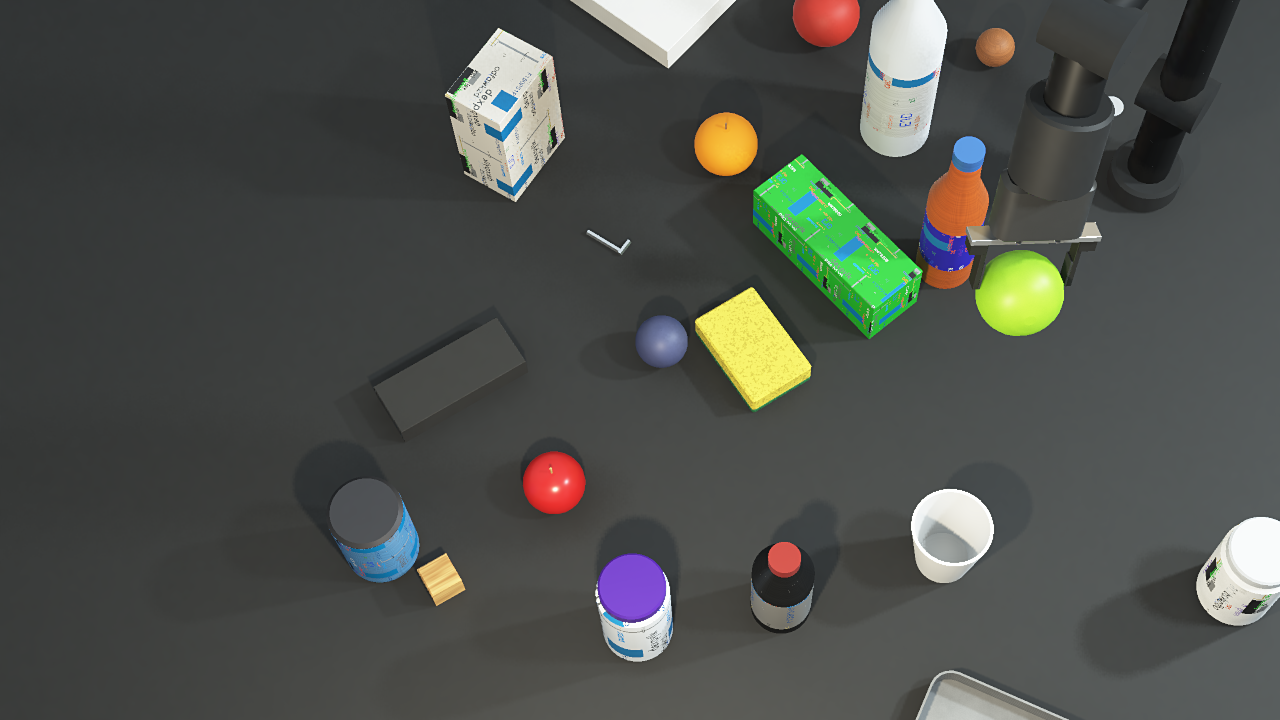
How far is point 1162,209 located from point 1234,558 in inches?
17.83

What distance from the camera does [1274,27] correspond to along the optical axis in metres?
2.073

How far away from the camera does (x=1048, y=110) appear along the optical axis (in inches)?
57.26

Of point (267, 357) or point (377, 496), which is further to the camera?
point (267, 357)

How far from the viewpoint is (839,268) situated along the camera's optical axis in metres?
1.888

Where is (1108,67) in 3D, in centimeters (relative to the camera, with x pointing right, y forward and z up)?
(35.4, 139.4, 22.1)

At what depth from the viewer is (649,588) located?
66.27 inches

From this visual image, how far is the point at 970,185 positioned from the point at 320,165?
0.726 meters

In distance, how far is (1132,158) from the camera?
6.375 ft

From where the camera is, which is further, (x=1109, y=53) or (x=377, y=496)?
(x=377, y=496)

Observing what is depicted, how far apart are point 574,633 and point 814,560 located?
0.248 meters

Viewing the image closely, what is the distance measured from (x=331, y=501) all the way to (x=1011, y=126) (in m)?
0.850

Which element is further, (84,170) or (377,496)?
(84,170)

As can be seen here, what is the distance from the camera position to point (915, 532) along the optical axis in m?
1.764

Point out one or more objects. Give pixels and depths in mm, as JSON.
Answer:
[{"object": "box", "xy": [836, 246], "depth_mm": 1899}]

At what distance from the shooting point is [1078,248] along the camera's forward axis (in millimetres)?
1573

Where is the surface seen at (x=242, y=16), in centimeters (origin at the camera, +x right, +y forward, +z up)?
(-46.1, 214.0, 39.8)

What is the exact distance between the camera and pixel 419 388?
1899 mm
